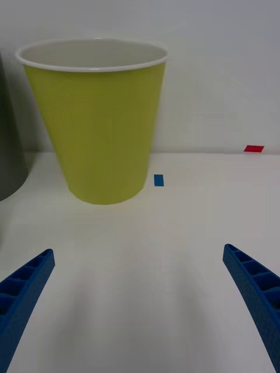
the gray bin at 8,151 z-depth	38.1 centimeters
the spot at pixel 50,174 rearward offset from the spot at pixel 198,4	10.2 centimeters
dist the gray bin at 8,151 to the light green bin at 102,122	19.4 centimeters
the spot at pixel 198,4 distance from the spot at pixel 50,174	40.2 centimeters
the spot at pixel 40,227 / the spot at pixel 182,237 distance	22.7 centimeters
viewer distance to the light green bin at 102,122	29.3 centimeters
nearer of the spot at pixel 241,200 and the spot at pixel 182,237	the spot at pixel 182,237
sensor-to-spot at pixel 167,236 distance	36.2 centimeters
